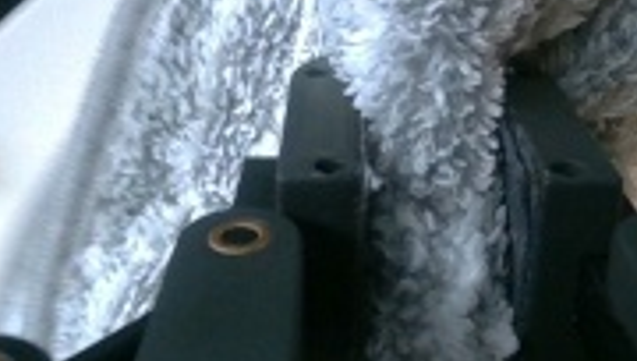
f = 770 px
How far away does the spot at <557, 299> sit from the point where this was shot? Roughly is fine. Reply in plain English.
Approximately 8 cm.
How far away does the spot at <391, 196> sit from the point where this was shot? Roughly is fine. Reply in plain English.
Approximately 9 cm.
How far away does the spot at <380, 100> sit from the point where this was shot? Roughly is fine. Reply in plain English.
Approximately 9 cm.
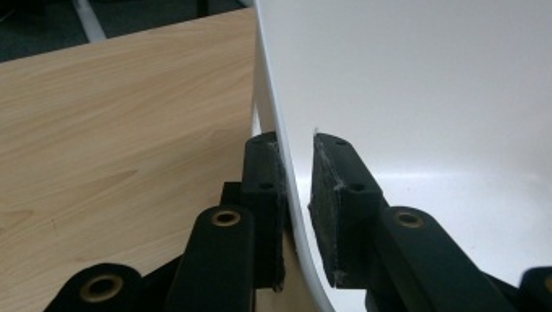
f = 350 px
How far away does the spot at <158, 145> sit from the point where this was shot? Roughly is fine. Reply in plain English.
Approximately 28 cm.
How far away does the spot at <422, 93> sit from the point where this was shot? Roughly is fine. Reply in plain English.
Approximately 24 cm.
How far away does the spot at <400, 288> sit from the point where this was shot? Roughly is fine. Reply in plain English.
Approximately 6 cm.
